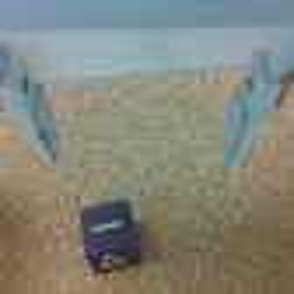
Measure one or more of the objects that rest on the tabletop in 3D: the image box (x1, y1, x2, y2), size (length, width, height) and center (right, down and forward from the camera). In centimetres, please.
1. purple cube block: [80, 200, 140, 273]; [3.5, 3.4, 3.5]; [-2.4, 6.4, 25.6] cm

